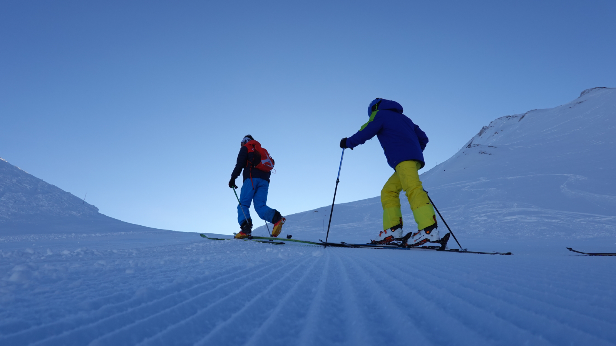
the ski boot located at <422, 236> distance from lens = 3.70m
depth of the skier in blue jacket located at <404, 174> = 3.96m
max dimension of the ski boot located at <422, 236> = 0.42m
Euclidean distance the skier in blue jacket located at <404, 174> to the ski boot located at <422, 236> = 0.75m
